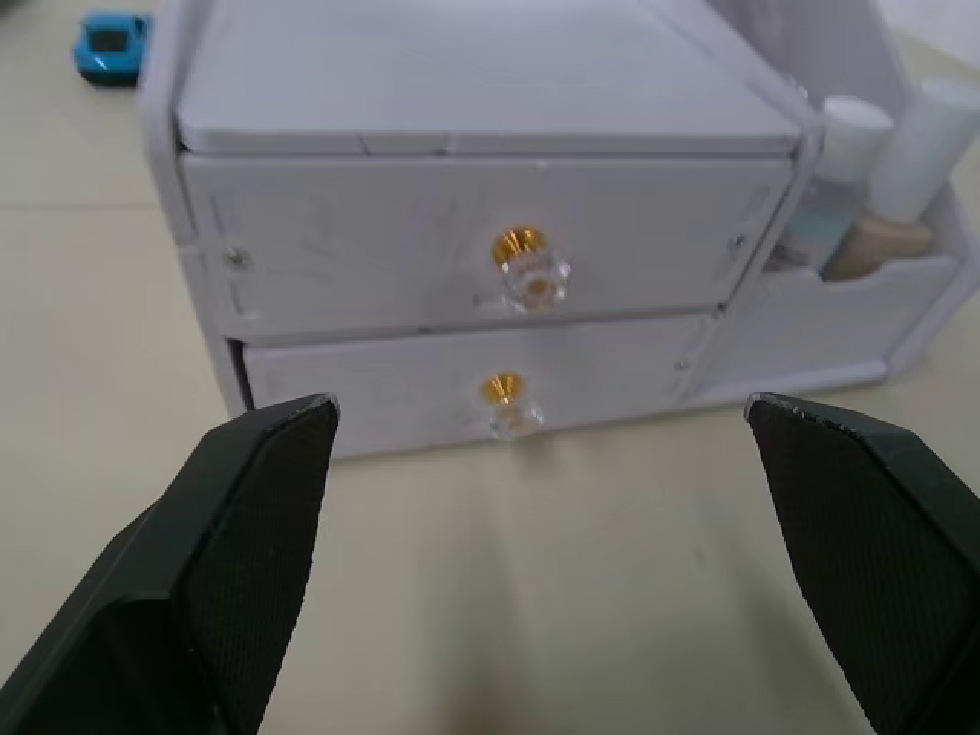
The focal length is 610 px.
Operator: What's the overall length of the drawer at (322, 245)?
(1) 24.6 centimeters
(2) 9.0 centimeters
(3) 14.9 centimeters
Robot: (3)
